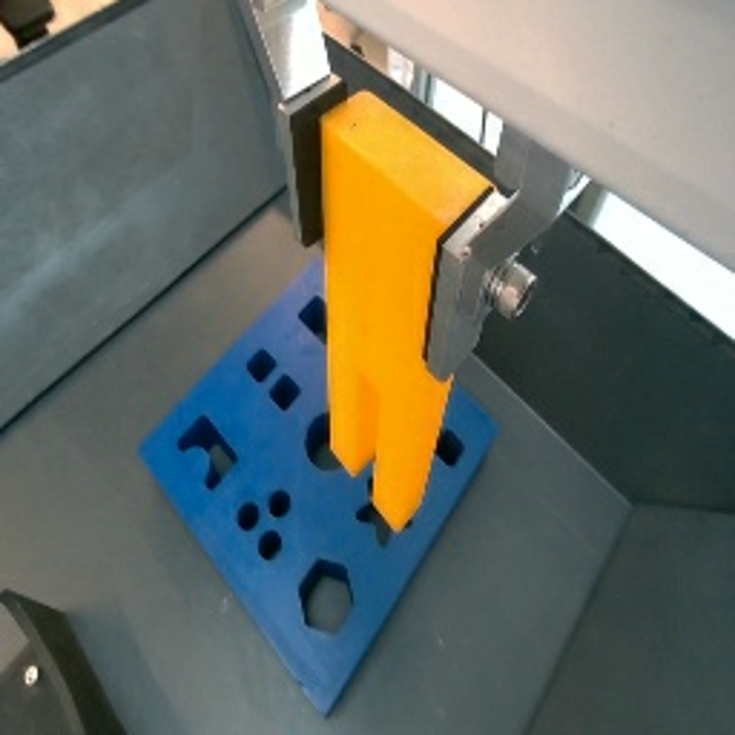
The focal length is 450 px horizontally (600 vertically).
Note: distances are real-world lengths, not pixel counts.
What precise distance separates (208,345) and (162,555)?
17.1 cm

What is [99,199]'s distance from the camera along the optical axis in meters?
0.48

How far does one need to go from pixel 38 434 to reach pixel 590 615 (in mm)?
536

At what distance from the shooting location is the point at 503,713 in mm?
357

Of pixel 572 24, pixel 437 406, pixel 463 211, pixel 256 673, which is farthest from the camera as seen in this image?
pixel 256 673

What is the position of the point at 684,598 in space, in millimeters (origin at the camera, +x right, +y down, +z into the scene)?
(253, 135, 345)

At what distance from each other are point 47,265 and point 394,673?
17.70 inches

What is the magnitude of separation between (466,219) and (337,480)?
28.6 cm

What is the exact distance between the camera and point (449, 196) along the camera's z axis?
12.0 centimetres

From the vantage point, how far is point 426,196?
0.394ft

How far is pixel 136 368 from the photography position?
0.48 metres

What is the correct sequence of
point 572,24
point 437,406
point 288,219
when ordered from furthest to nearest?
point 288,219
point 437,406
point 572,24

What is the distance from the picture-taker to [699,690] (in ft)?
0.99

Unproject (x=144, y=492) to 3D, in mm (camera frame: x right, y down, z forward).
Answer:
(-205, 90, 426)

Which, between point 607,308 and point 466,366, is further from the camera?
point 466,366

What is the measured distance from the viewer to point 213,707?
356 millimetres

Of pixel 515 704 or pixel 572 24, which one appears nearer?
pixel 572 24

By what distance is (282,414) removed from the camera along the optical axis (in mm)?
404

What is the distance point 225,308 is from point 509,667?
39.2 centimetres

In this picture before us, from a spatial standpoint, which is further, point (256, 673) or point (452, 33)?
point (256, 673)

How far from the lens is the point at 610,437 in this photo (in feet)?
1.37

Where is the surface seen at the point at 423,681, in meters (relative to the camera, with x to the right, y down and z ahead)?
(0.053, 0.194, 0.365)

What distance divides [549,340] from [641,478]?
0.411 ft
